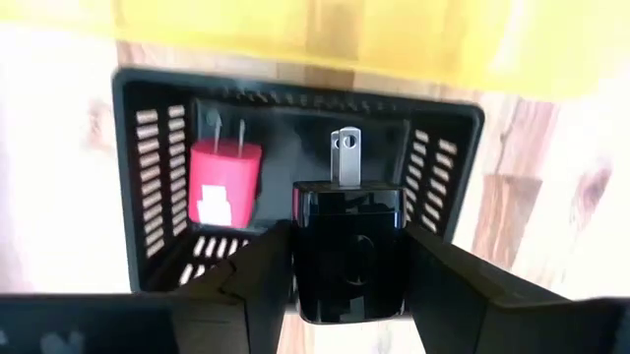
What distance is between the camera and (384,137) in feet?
0.621

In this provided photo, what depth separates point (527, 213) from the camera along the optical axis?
0.691 feet

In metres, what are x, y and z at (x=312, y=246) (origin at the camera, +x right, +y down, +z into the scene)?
(-0.001, 0.018, 0.087)

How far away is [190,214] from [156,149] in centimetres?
3.8

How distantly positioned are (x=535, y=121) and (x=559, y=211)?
0.068m

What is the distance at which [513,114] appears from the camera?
0.188 meters

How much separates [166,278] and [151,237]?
0.024m

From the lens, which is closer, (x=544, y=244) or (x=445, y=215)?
(x=445, y=215)

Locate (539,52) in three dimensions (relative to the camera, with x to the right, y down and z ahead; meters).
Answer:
(0.125, -0.071, 0.177)

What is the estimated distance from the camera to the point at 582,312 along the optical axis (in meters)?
0.040

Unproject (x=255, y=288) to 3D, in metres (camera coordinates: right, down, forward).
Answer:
(-0.013, 0.022, 0.065)

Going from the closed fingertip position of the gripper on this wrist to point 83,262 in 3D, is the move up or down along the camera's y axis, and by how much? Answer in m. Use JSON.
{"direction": "down", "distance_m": 0.036}

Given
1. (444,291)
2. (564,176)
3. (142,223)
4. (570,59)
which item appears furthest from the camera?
(564,176)

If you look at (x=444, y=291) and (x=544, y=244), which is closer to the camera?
(x=444, y=291)

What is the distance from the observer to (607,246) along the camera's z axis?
0.723 ft

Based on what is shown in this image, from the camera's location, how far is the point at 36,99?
0.177 metres

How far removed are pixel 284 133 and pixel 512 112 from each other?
0.443 ft

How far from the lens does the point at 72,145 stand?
186 millimetres

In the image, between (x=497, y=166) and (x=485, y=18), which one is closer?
(x=485, y=18)

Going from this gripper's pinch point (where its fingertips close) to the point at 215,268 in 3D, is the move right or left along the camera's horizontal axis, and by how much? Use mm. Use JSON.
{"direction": "left", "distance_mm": 33}

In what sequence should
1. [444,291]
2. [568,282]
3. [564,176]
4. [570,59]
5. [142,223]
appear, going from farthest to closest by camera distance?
[568,282] → [564,176] → [570,59] → [142,223] → [444,291]

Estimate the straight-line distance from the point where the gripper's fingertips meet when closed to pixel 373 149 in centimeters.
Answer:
9.3

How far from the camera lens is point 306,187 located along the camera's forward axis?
0.293 ft

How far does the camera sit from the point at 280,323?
0.089m

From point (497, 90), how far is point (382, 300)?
15.3 centimetres

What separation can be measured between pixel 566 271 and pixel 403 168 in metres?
0.150

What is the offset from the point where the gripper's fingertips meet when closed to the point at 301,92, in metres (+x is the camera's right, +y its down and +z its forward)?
(-0.016, -0.054, 0.019)
